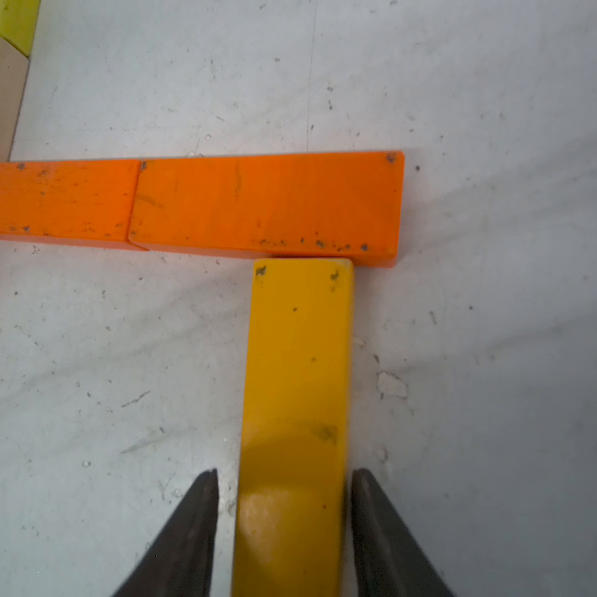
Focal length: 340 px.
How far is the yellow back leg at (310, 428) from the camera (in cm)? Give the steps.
Real size: about 2.7 cm
Opposite edges: (241, 425), (348, 431)
Size in pixels = sqrt((348 - 241)^2 + (431 - 425)^2) = 107 px
Depth = focal length * real size / size in pixels = 340 * 2.7 / 107 = 8.6 cm
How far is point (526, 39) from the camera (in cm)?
9.4
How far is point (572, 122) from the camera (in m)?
0.088
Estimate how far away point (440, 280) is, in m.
0.093
